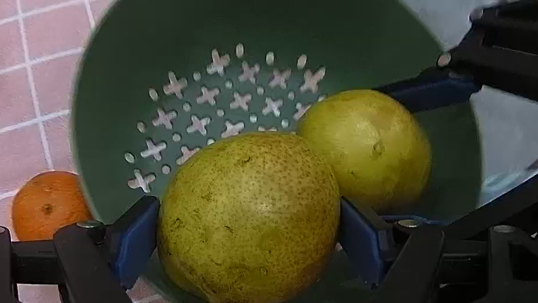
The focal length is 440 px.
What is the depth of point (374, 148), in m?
0.165
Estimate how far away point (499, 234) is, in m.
0.090
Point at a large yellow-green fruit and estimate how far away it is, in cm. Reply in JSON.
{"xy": [248, 212], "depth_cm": 12.0}
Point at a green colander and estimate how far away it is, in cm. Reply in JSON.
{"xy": [228, 37], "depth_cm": 25.9}
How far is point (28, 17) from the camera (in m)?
0.254
